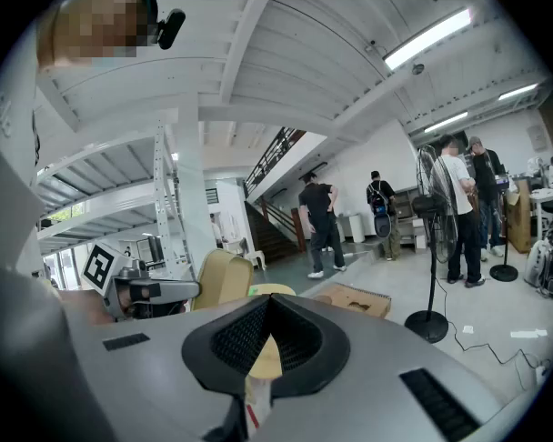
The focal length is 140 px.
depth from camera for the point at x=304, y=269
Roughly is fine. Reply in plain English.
It's about 2.4 m away.
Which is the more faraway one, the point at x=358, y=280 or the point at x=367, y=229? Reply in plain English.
I'd go with the point at x=367, y=229.
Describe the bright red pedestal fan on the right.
The pedestal fan on the right is black, not bright red.
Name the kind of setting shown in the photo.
An indoor workshop or warehouse
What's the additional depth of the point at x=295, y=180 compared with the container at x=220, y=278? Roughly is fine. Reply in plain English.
By about 4.9 m.
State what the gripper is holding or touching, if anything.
It's unclear whether the gripper is touching anything, though a pale yellowish object is visible between its dark jaws.
